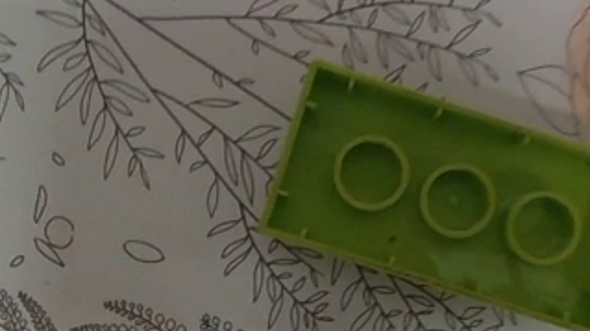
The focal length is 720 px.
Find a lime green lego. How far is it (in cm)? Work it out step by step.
Pixel: (402, 182)
Edges: (431, 283), (485, 117)
Size in the image = √((485 - 431)² + (283 - 117)²) = 175 px
Real size ≈ 3.1 cm
Distance = focal length · real size / size in the image = 720 · 3.1 / 175 = 12.8 cm
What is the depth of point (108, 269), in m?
0.138
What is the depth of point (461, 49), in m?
0.139
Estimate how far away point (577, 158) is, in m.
0.129
